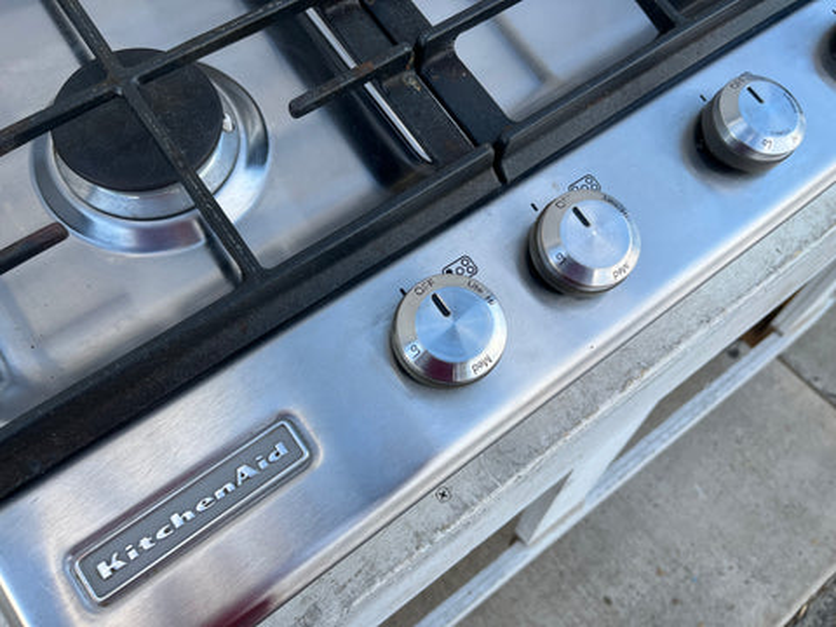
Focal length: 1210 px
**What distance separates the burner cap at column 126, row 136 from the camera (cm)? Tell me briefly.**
I'd estimate 51.2 cm.

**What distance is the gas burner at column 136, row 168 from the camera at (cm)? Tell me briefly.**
Looks like 50.5 cm.

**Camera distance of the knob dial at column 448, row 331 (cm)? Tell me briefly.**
Approximately 49.1 cm.

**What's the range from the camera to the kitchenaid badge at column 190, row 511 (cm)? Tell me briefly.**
Roughly 47.3 cm.

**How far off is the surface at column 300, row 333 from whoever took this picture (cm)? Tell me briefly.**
Its depth is about 49.8 cm.

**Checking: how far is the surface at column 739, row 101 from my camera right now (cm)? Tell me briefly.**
Maybe 53.9 cm.

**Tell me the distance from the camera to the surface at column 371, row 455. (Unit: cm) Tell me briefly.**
About 49.0 cm from the camera.

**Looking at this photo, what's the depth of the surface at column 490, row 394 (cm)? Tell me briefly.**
50.3 cm, roughly.

